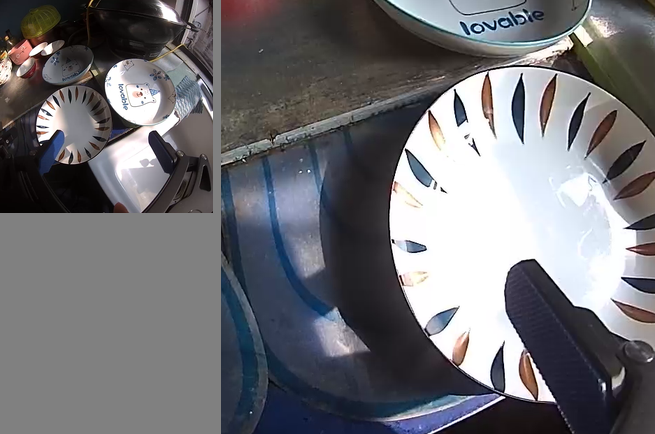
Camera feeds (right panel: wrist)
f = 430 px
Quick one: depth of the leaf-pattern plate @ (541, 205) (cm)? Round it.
Roughly 26 cm from the viewpoint.
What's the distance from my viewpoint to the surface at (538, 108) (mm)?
Depth: 272 mm.
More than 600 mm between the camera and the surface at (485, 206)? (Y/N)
N.
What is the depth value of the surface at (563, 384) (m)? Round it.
Estimated at 0.09 m.
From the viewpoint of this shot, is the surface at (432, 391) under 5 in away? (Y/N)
N.
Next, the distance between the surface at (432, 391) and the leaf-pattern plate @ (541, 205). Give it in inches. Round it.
approx 5 in
